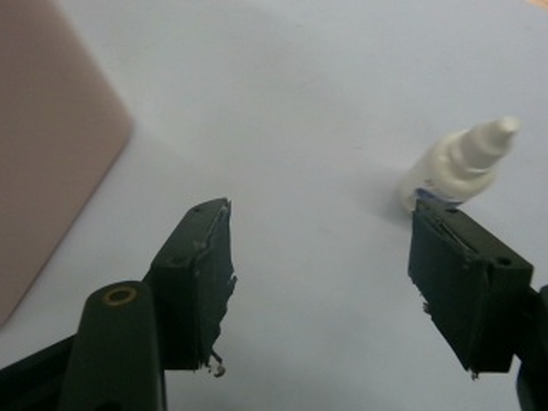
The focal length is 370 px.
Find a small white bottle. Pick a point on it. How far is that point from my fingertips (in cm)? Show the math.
Where the fingertips would meet: at (318, 226), depth ≈ 11.2 cm
Small white bottle: at (451, 175), depth ≈ 16.0 cm
Forward = object depth − fingertip depth = 16.0 − 11.2 = 4.8 cm
Right of the fingertips ≈ 6.1 cm
Down from the fingertips ≈ -1.9 cm
Distance = √(forward² + right² + down²) = √(4.8² + 6.1² + (-1.9)²) = 8.0 cm
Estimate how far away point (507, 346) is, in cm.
7.2
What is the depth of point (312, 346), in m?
0.188
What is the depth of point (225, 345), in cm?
18.7
